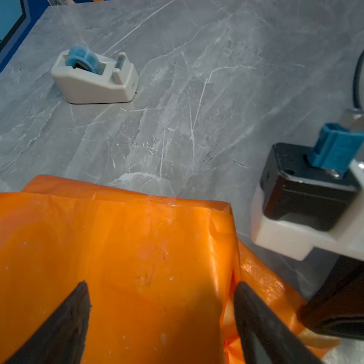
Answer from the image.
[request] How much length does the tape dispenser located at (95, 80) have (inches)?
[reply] 4.8
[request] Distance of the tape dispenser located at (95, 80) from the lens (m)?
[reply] 0.288
